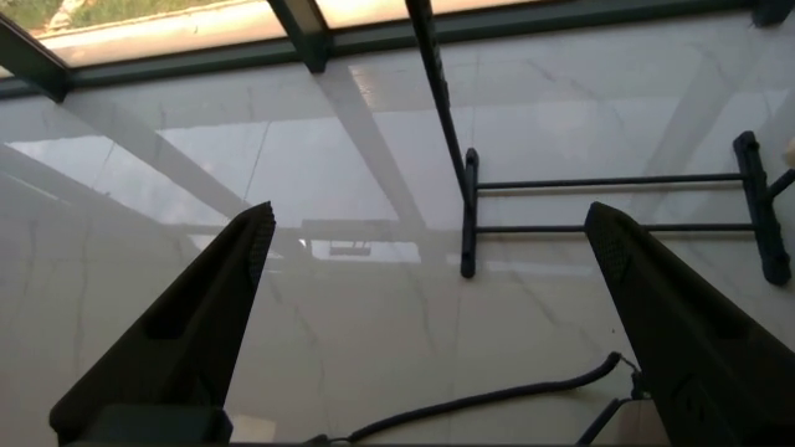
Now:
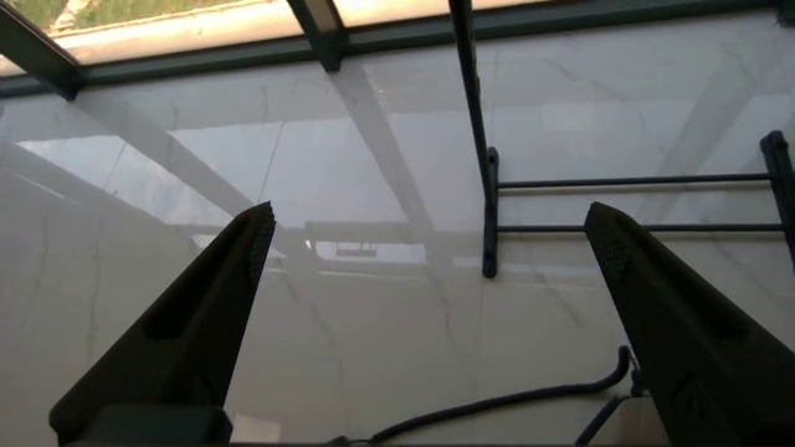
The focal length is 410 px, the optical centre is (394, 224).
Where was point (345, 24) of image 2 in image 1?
[330, 25]
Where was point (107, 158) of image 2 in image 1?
[96, 159]
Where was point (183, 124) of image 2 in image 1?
[171, 125]
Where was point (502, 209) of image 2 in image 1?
[482, 209]
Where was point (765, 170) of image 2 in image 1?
[738, 170]
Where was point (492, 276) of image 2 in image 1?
[470, 276]
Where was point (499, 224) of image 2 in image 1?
[479, 224]
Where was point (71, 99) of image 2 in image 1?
[59, 102]
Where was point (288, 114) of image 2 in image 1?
[274, 116]
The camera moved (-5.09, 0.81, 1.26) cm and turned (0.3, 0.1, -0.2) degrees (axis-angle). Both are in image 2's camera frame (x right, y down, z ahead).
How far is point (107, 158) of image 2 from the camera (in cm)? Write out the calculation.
Match in image 1: (96, 159)
Lens distortion: small
With the camera's turn undone = (96, 159) rotated by (-0.3, -0.1, 0.2) degrees = (95, 160)
Disparity in x = 95 - 107 = -12 px
Pixels from centre = 95 - 394 = -299 px
Depth = (focal length * move right - pixels from centre * move ahead) / disparity = (410 * (-5.09) - (-299) * 1.26) / (-12) = (-2086.9 - (-376.74)) / (-12) = -1710.16 / (-12) = 142.5 cm
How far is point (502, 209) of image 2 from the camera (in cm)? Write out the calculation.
Match in image 1: (482, 209)
Lens distortion: small
With the camera's turn undone = (482, 209) rotated by (-0.3, -0.1, 0.2) degrees = (481, 211)
Disparity in x = 481 - 502 = -21 px
Pixels from centre = 481 - 394 = 87 px
Depth = (focal length * move right - pixels from centre * move ahead) / disparity = (410 * (-5.09) - 87 * 1.26) / (-21) = (-2086.9 - 109.62) / (-21) = -2196.52 / (-21) = 104.6 cm
